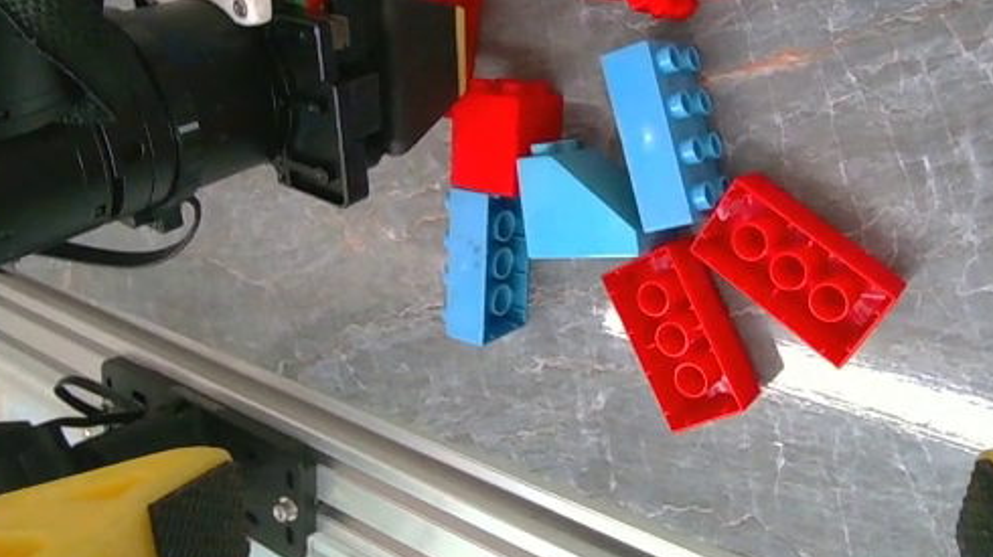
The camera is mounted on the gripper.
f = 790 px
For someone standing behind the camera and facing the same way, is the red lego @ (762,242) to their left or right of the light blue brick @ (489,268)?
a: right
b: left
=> a
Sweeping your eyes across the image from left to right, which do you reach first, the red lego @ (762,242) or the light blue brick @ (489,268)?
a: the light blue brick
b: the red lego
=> a
